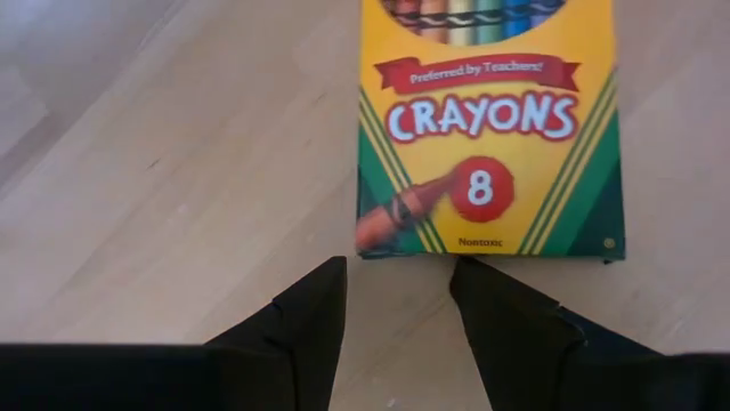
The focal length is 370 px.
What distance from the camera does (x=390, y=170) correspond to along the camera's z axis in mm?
102

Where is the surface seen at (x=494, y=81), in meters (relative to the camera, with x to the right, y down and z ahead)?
(0.034, -0.034, 0.100)

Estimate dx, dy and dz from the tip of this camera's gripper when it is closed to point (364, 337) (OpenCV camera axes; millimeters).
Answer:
(-11, 20, 2)

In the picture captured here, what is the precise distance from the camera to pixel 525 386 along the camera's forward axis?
0.228 ft

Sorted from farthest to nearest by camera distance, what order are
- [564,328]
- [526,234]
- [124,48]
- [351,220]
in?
[124,48], [351,220], [526,234], [564,328]

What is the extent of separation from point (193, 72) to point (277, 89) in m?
0.034

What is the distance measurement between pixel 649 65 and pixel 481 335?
91 millimetres

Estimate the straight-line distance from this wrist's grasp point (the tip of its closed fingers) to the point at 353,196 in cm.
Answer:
2.8

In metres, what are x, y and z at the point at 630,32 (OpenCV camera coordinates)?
(0.077, -0.052, 0.107)

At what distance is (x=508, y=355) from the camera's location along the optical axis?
0.248ft

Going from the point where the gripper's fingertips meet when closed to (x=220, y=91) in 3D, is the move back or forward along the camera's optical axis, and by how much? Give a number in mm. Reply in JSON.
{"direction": "forward", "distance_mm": 20}

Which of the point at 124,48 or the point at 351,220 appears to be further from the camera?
the point at 124,48

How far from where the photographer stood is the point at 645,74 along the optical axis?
105mm

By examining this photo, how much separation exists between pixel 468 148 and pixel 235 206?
0.077m

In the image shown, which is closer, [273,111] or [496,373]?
[496,373]

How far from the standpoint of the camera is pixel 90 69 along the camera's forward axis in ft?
0.462

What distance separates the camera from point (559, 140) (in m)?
0.096

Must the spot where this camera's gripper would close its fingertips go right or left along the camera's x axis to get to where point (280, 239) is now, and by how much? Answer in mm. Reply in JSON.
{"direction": "left", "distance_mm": 39}

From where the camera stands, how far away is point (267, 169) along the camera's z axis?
12.3 centimetres

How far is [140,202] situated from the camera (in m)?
0.131

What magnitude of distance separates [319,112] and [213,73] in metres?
0.043

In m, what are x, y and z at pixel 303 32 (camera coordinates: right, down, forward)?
(-0.022, -0.060, 0.126)

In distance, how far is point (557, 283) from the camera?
104 millimetres

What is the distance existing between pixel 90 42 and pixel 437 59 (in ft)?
0.443

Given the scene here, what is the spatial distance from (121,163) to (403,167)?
0.105 meters

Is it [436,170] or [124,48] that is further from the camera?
[124,48]

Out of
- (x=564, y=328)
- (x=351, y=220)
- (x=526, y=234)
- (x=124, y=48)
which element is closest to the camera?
(x=564, y=328)
